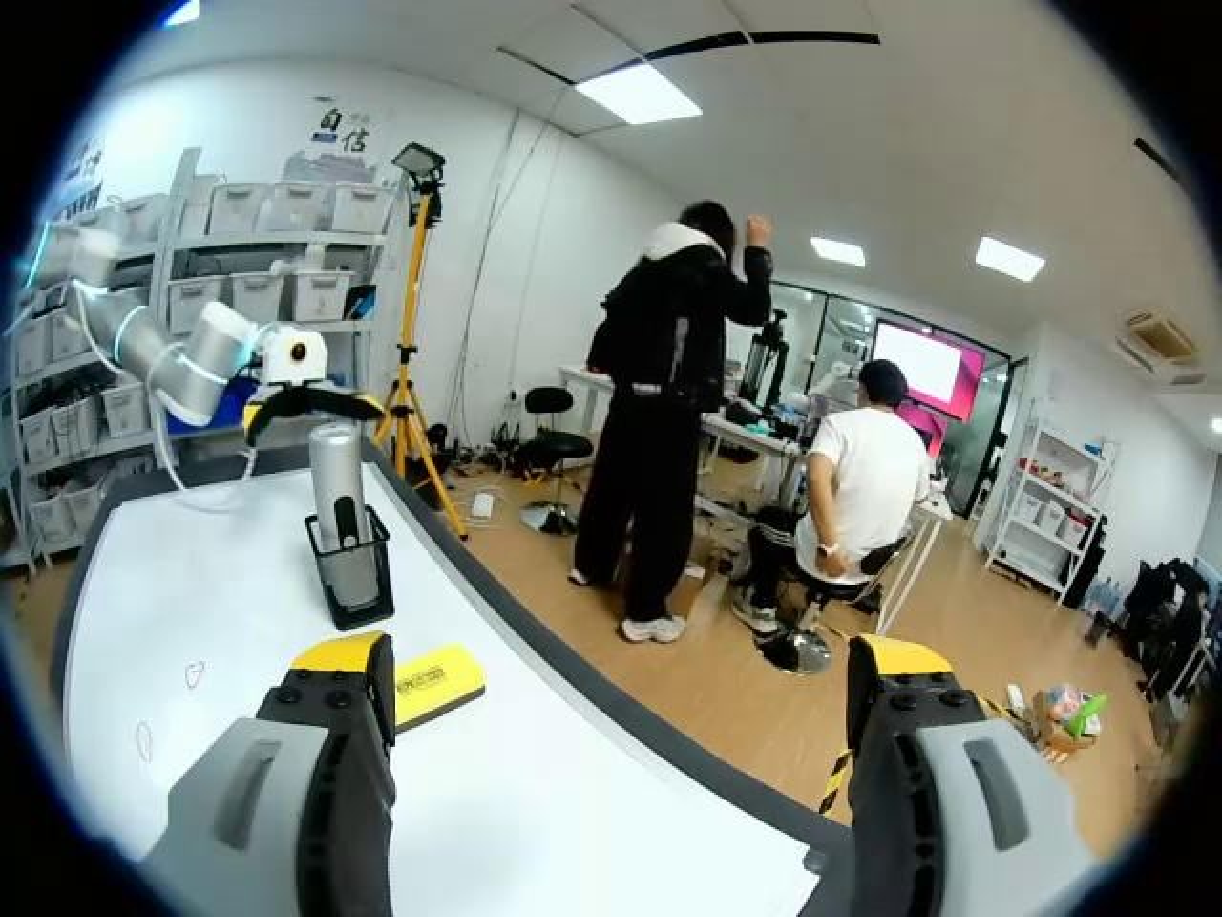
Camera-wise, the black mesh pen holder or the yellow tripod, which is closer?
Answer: black mesh pen holder
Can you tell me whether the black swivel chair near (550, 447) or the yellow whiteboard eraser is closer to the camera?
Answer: yellow whiteboard eraser
